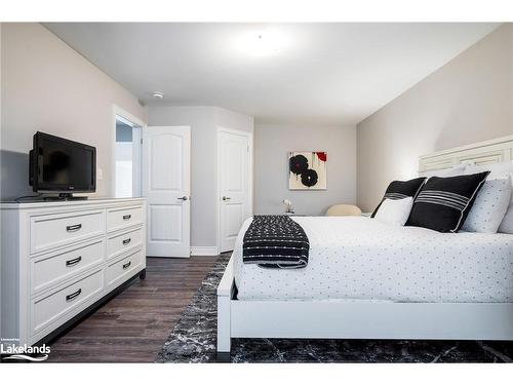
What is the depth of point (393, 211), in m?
2.354
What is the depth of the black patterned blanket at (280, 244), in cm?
151.5
